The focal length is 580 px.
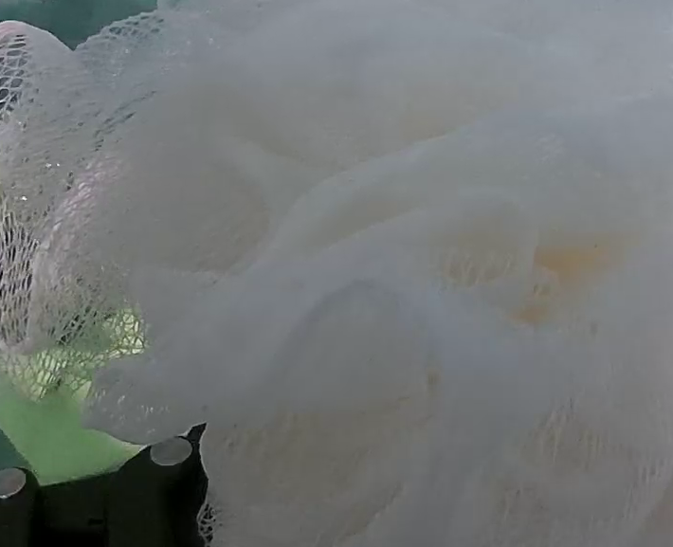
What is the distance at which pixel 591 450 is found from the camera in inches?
2.43

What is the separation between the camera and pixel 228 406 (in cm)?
8.2

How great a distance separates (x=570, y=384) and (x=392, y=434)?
0.072ft

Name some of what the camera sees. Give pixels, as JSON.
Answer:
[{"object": "white mesh loofah", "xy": [434, 263]}]

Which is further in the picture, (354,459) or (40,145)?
(40,145)

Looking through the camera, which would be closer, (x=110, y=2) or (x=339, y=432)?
(x=339, y=432)

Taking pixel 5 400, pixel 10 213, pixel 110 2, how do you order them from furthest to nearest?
1. pixel 110 2
2. pixel 5 400
3. pixel 10 213

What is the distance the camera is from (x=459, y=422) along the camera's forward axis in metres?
0.066

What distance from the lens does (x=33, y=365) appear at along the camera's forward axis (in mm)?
111

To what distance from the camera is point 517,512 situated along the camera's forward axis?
2.46 inches

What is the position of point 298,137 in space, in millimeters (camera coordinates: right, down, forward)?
(-6, -21, 92)

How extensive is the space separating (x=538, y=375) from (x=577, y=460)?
0.011m

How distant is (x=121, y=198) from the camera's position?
10.2 centimetres

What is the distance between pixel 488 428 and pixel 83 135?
0.089 m

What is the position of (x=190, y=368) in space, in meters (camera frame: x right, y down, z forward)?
(-0.023, 0.015, 0.088)

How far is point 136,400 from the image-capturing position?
3.72 inches

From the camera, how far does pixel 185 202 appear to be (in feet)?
0.321

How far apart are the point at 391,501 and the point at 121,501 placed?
0.039 metres
